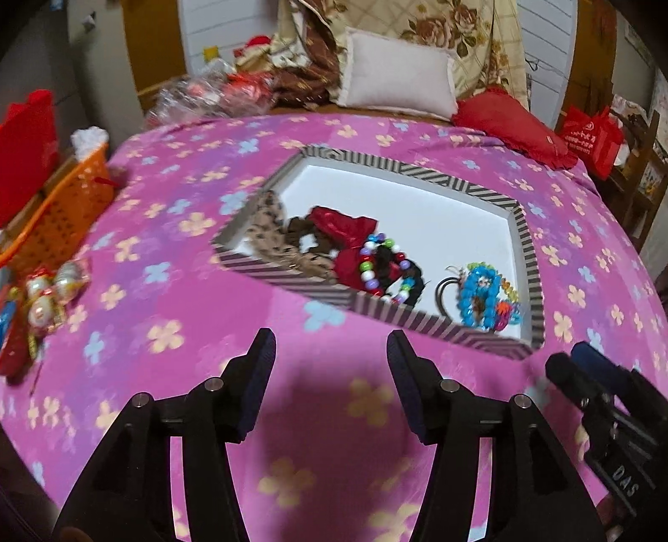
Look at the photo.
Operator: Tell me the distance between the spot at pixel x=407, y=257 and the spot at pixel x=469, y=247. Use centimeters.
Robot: 9 cm.
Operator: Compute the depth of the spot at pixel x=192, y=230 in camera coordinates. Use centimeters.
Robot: 30 cm.
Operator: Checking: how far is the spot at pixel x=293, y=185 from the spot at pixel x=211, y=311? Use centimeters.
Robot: 21 cm.
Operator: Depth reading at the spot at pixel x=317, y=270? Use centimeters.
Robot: 24 cm.
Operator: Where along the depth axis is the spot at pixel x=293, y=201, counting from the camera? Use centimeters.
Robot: 33 cm.
